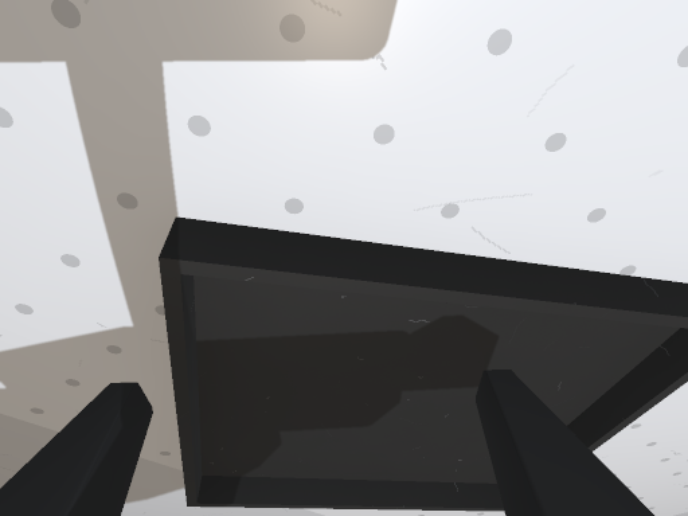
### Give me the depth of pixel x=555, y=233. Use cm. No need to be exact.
Around 11cm.

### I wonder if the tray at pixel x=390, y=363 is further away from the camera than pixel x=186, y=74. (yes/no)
Yes

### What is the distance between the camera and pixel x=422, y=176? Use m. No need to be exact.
0.10m from the camera.

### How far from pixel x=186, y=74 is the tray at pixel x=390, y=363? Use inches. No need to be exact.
Just about 4in.

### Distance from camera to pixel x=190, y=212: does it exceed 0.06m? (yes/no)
Yes

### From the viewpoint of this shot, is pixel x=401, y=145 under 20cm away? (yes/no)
Yes

